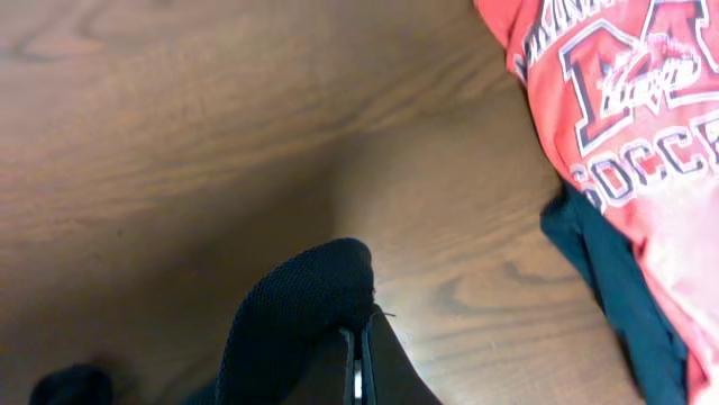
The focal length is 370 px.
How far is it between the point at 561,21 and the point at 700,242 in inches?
9.49

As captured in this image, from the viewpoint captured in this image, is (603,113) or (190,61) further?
(190,61)

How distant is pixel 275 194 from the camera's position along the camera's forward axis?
16.07 inches

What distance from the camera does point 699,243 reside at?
1.064 ft

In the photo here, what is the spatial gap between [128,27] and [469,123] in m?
0.432

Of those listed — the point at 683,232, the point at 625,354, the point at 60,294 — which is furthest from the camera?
the point at 60,294

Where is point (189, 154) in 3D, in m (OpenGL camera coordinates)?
(-0.194, 0.053, -0.423)

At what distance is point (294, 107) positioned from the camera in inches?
16.52

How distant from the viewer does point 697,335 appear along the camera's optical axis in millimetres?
320

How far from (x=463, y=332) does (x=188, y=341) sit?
0.295 metres

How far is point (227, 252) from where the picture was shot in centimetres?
40.4

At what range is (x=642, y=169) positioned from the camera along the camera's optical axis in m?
0.341

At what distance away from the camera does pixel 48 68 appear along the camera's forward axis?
453 mm

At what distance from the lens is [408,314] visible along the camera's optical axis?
380 mm

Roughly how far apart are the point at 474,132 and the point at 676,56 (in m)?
0.194

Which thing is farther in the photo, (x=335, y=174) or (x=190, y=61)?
(x=190, y=61)

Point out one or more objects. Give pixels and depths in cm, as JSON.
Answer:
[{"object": "red T-shirt", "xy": [629, 102], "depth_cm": 34.8}, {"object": "navy garment", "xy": [612, 282], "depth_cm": 33.7}]

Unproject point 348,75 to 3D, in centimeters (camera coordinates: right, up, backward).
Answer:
(-0.8, 14.3, -41.9)
